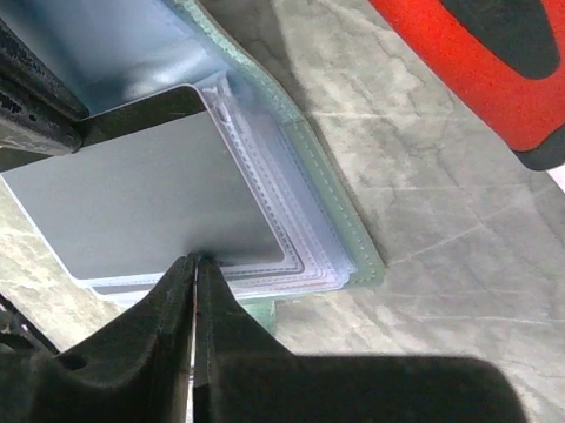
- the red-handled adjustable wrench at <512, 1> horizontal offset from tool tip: Right: 0.054 meters
